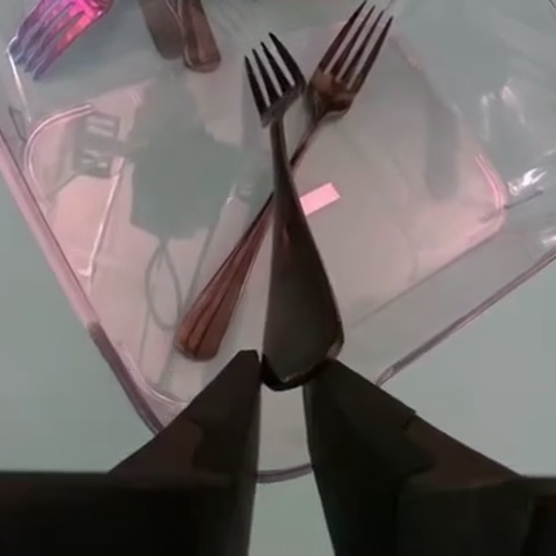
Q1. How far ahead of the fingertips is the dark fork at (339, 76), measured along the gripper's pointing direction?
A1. 18 cm

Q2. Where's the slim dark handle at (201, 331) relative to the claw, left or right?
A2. left

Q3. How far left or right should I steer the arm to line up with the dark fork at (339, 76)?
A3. 4 cm right

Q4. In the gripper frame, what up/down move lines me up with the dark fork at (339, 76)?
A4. 7 cm up

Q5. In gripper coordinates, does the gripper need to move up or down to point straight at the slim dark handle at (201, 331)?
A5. down

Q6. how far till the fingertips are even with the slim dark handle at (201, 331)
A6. 9 cm

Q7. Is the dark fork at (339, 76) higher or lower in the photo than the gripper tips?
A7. higher

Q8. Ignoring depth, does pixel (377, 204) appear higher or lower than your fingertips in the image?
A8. higher

